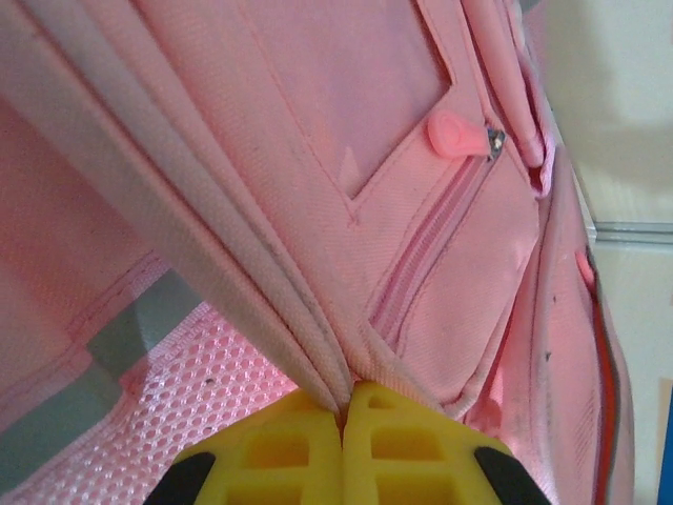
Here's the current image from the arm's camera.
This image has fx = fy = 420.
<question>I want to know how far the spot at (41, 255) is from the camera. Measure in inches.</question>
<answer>3.2 in</answer>
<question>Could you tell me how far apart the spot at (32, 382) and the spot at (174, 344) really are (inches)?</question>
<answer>1.1 in</answer>
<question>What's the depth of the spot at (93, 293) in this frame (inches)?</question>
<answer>3.4 in</answer>
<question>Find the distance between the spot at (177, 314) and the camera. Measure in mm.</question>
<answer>98 mm</answer>
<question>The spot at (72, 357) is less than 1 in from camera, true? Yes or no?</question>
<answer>no</answer>
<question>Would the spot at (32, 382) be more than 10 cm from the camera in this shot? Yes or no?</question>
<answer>no</answer>
